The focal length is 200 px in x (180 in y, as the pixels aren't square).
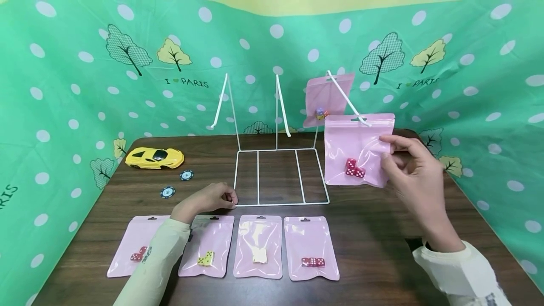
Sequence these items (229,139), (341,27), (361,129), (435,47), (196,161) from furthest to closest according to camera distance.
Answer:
(229,139), (196,161), (435,47), (341,27), (361,129)

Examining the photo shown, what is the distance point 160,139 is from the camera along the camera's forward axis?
715mm

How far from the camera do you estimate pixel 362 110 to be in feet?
1.896

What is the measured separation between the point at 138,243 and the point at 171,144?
1.179 feet

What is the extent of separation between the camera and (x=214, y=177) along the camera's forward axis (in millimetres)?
592

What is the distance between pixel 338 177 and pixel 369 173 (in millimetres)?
53

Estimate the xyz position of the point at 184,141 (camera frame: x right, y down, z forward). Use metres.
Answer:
(-0.288, -0.049, 0.709)

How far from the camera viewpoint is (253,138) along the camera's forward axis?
69.6cm

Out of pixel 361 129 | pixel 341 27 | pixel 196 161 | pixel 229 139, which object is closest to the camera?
pixel 361 129

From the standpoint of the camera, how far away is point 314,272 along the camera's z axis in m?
0.404

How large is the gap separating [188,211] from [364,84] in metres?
0.541

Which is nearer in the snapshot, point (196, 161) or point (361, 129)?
point (361, 129)

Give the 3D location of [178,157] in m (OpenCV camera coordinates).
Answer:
(-0.270, 0.012, 0.622)

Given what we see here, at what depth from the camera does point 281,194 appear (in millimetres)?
545

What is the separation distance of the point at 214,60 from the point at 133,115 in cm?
36.1

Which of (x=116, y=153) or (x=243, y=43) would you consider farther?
(x=116, y=153)

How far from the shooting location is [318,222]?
48.3 centimetres

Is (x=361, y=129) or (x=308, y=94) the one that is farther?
(x=308, y=94)

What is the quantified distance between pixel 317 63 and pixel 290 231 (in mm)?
429

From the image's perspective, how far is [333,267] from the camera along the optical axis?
16.01 inches

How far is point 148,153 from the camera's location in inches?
24.04

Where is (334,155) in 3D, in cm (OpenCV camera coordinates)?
(12.6, 0.4, 35.7)

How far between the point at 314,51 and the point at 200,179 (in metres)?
0.473
